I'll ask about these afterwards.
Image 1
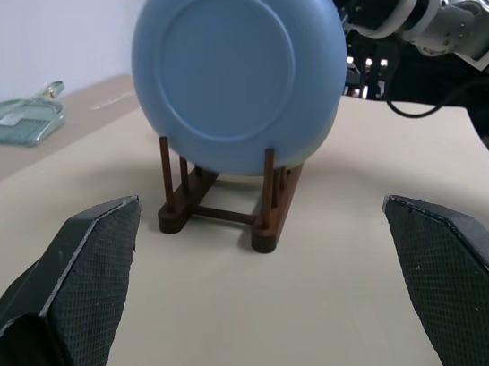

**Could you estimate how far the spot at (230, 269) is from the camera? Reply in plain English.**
The estimated depth of the spot at (230, 269) from the camera is 30 cm.

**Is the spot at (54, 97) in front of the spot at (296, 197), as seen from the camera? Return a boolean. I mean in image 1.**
false

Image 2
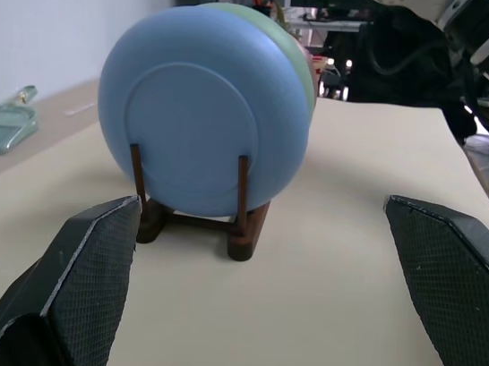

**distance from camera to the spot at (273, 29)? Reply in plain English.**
The range from the camera to the spot at (273, 29) is 26 cm.

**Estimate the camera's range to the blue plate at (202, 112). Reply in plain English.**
The distance between the lens and the blue plate at (202, 112) is 26 cm.

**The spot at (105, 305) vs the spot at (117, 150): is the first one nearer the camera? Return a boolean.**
true

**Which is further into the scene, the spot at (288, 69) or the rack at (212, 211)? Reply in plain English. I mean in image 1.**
Of the spot at (288, 69) and the rack at (212, 211), the more distant from the viewpoint is the rack at (212, 211).

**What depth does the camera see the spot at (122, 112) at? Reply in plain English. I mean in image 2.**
Relative to the camera, the spot at (122, 112) sits at a depth of 27 cm.

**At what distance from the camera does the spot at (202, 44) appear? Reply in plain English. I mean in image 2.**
The camera's distance to the spot at (202, 44) comes out to 24 cm.

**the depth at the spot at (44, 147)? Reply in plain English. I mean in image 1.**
The spot at (44, 147) sits 50 cm from the camera.

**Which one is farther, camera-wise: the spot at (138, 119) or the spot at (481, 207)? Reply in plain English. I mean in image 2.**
Seen from the camera, of the spot at (138, 119) and the spot at (481, 207) the further one is the spot at (481, 207).

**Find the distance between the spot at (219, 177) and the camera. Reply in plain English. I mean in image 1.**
In camera coordinates, the spot at (219, 177) has a depth of 43 cm.

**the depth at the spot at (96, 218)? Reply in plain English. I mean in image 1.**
The scene depth at the spot at (96, 218) is 8 cm.

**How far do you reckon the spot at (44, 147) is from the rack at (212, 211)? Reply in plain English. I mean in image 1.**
Measured point to point, the spot at (44, 147) and the rack at (212, 211) are 31 cm apart.

